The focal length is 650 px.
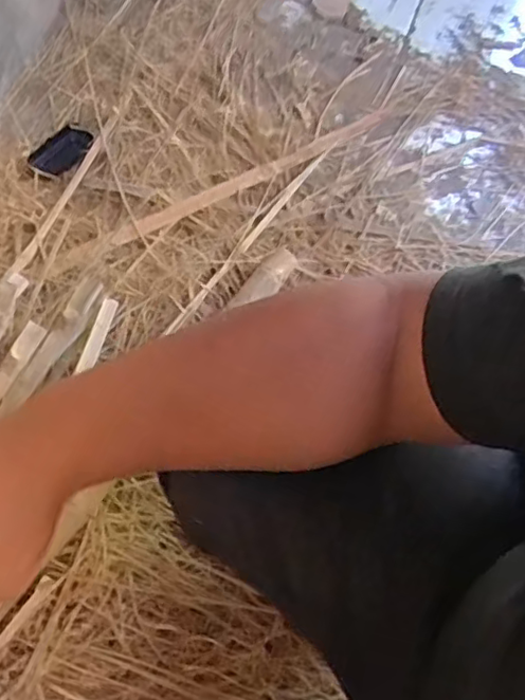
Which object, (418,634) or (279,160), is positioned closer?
(418,634)

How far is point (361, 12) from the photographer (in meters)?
1.122

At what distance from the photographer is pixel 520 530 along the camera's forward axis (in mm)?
429

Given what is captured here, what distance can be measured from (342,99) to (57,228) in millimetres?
516

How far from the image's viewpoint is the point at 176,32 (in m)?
1.098

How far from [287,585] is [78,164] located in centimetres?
74.7

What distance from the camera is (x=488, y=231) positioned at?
0.992 meters

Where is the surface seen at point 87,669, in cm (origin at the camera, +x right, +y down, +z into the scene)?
(-17.8, 32.5, 64.7)

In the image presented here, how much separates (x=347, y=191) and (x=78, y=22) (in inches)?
22.35

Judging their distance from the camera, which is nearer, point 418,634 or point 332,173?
point 418,634

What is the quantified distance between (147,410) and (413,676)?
0.944ft

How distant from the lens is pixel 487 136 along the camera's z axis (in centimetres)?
105.2

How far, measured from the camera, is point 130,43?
1090 mm

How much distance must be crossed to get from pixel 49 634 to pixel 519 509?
1.607ft

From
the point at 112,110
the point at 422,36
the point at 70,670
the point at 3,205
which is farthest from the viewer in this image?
the point at 422,36

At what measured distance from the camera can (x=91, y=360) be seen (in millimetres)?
754

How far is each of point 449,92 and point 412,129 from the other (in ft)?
0.295

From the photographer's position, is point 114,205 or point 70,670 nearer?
point 70,670

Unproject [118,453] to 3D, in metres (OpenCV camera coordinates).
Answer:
(-0.077, 0.055, 0.344)

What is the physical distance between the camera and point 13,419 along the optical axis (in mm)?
333

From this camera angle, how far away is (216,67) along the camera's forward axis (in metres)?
1.069

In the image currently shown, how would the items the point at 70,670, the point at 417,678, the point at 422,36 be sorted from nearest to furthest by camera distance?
the point at 417,678 → the point at 70,670 → the point at 422,36

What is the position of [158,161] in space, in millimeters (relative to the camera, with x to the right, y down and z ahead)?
(-162, -292, 1017)
